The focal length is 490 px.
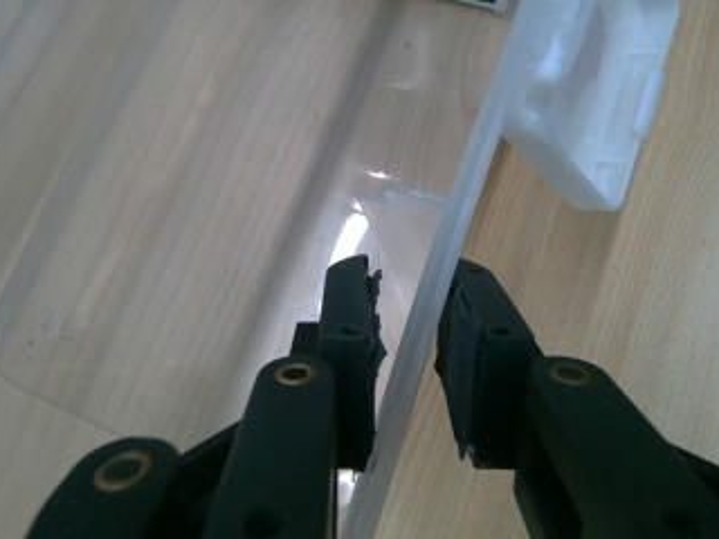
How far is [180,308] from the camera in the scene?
0.194 meters

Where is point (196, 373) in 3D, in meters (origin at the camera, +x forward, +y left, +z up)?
(0.188, 0.063, -0.040)

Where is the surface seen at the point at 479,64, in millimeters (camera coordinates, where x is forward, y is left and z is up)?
(198, -49, 83)

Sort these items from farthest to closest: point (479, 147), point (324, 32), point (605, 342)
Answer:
point (324, 32) > point (605, 342) > point (479, 147)

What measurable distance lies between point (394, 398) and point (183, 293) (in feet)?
0.449

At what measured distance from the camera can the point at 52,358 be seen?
0.648 feet

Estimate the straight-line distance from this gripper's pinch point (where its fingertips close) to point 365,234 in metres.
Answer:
0.079

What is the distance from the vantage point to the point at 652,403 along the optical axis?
6.38 inches

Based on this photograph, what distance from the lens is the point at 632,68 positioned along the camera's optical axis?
0.438 feet

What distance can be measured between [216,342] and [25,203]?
114 millimetres

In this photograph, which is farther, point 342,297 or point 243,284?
point 243,284

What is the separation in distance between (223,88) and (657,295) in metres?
0.191

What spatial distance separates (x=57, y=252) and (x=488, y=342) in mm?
201

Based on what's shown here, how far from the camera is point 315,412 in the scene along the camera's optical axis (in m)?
0.065

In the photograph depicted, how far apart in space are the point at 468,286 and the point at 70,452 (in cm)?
17.8

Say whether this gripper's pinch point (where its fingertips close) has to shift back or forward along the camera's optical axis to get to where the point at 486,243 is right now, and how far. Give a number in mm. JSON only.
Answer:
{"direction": "forward", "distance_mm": 68}

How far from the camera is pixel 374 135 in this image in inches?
7.79

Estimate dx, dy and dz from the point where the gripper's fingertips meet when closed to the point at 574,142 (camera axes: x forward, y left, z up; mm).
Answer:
(7, -44, 39)

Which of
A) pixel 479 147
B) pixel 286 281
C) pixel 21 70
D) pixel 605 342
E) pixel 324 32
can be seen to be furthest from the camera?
pixel 21 70

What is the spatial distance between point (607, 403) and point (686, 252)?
0.136m

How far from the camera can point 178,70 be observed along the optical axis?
219 mm

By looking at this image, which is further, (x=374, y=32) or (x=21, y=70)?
(x=21, y=70)

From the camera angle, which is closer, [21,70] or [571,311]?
[571,311]

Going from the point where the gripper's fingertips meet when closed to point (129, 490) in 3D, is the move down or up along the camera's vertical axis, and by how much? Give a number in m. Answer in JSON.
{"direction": "down", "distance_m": 0.017}

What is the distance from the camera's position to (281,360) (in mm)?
77

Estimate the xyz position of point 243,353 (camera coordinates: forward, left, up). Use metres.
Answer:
(0.186, 0.044, -0.032)

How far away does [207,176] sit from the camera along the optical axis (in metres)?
0.205
